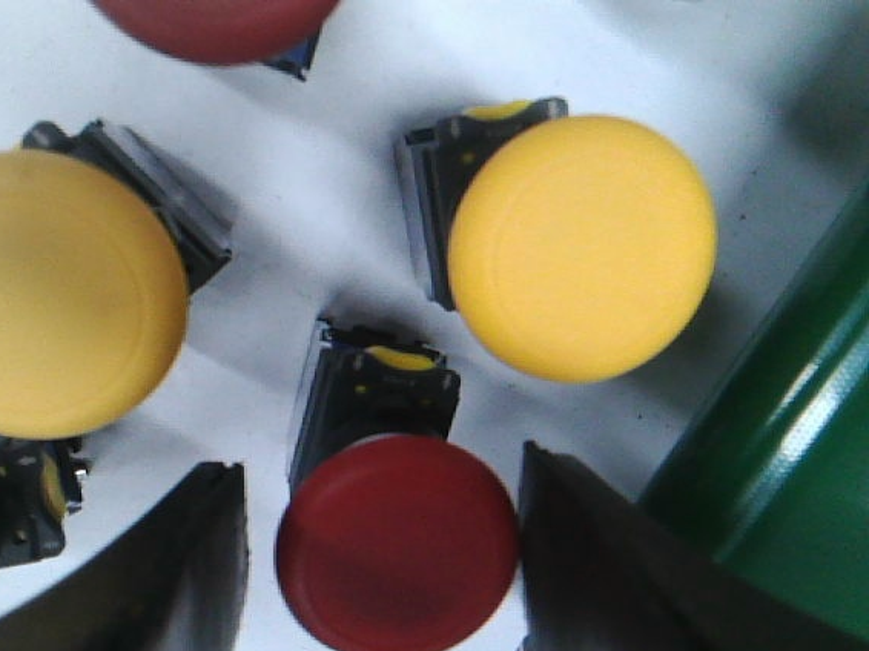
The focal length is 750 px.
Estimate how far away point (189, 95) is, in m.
0.164
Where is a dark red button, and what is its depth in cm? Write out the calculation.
Location: (396, 545)
Edge pixels: (277, 548), (516, 548)
Span in pixels = 516 - 277 = 239 px
Real span ~ 3.8 cm
Distance from the camera = focal length * real span / span in pixels = 750 * 3.8 / 239 = 11.9 cm
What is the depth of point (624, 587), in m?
0.085
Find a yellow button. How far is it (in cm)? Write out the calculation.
Location: (584, 234)
Edge pixels: (515, 365), (649, 131)
Span in pixels = sqrt((649 - 515)**2 + (365 - 131)**2) = 270 px
Real span ~ 3.7 cm
Distance from the camera = focal length * real span / span in pixels = 750 * 3.7 / 270 = 10.3 cm
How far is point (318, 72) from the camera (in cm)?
16.6
